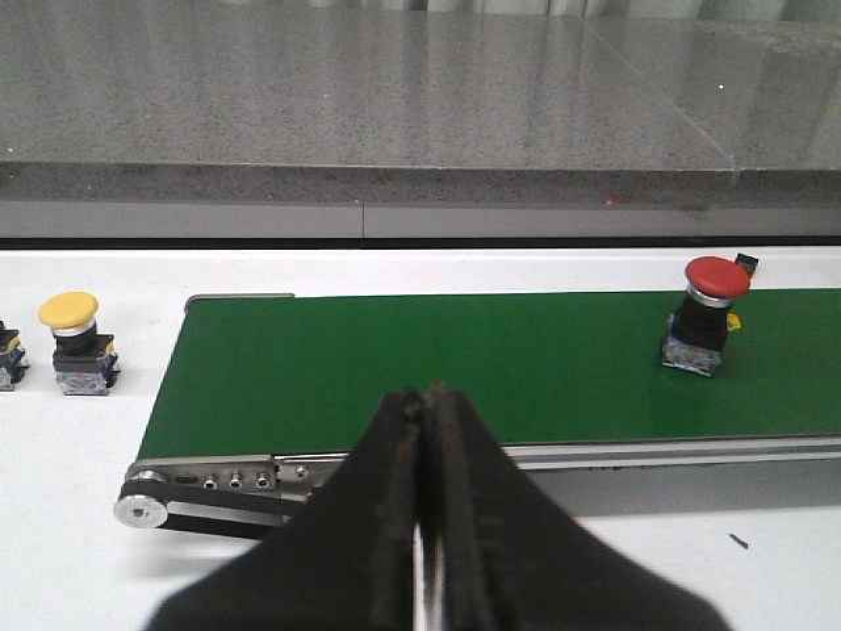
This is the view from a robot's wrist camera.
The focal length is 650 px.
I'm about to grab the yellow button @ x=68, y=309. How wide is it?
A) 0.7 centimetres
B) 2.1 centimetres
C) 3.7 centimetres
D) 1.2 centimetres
C)
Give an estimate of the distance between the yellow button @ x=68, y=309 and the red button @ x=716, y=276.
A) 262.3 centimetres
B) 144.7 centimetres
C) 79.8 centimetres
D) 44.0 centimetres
D)
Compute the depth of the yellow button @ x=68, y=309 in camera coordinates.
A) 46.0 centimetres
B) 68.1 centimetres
A)
